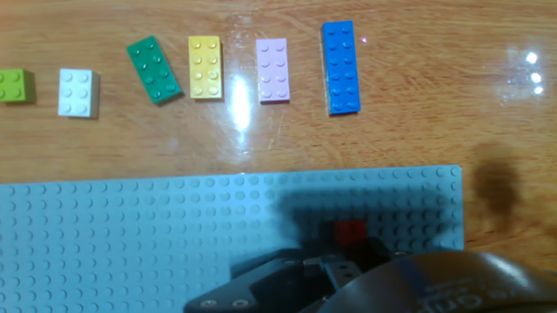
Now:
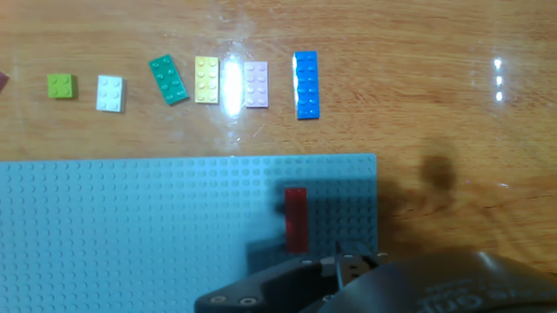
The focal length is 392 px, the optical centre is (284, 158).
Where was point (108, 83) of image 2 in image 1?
[73, 79]
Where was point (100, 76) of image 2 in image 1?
[62, 70]
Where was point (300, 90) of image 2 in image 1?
[333, 76]
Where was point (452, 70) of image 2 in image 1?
[533, 40]
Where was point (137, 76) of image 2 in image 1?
[112, 68]
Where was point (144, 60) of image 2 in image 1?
[121, 46]
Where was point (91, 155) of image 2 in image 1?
[56, 177]
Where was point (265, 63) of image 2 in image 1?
[283, 41]
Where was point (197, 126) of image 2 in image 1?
[196, 131]
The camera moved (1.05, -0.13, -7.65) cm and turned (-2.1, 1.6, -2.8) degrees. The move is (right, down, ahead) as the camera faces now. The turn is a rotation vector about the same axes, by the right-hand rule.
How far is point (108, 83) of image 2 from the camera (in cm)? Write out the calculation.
In image 1: (73, 79)
Lens distortion: small
Without the rotation = (73, 79) rotated by (2.1, -1.6, 2.8) degrees = (61, 52)
Parallax in x = 61 - 108 = -47 px
Pixels from centre = 61 - 284 = -223 px
Depth = (focal length · move right - pixels from centre · move ahead) / parallax = (392 · 1.05 - (-223) · (-7.65)) / (-47) = (411.6 - 1705.95) / (-47) = -1294.35 / (-47) = 27.5 cm
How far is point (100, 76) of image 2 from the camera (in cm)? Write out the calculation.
In image 1: (62, 70)
Lens distortion: small
Without the rotation = (62, 70) rotated by (2.1, -1.6, 2.8) degrees = (50, 42)
Parallax in x = 50 - 100 = -50 px
Pixels from centre = 50 - 284 = -234 px
Depth = (focal length · move right - pixels from centre · move ahead) / parallax = (392 · 1.05 - (-234) · (-7.65)) / (-50) = (411.6 - 1790.1) / (-50) = -1378.5 / (-50) = 27.6 cm
